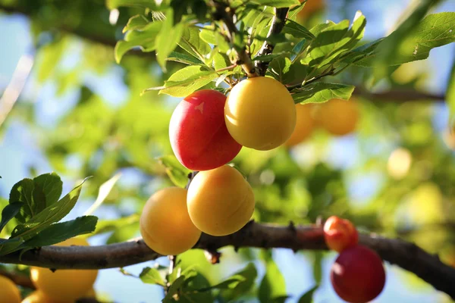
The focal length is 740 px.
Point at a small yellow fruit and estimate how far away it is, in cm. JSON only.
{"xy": [260, 113], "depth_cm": 31.2}
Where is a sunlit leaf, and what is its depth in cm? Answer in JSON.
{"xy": [48, 215], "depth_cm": 33.8}
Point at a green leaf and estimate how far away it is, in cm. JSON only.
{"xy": [62, 232], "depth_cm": 34.7}
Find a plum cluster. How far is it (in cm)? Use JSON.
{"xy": [209, 155], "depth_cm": 33.0}
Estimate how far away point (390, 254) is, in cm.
46.7
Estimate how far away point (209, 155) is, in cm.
33.0
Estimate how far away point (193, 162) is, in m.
0.333
